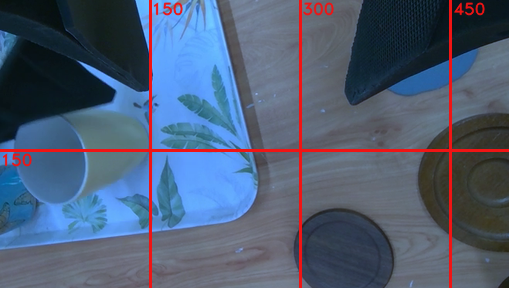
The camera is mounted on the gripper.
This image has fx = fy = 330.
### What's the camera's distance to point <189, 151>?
35.0 centimeters

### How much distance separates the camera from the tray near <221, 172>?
34.3 centimeters

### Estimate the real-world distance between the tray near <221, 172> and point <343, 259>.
14.3 centimeters

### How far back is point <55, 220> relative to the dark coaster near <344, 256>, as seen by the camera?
11.3 centimeters

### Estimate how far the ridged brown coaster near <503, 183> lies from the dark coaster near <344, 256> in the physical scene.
14.2 centimeters

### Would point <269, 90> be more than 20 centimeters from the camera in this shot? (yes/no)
Yes

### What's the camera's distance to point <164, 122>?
35.4 centimeters

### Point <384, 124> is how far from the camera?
29.1 centimeters

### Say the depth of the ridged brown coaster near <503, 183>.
26.5 centimeters

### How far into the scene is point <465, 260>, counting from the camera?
28.7 centimeters

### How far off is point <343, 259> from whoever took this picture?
31.5 centimeters

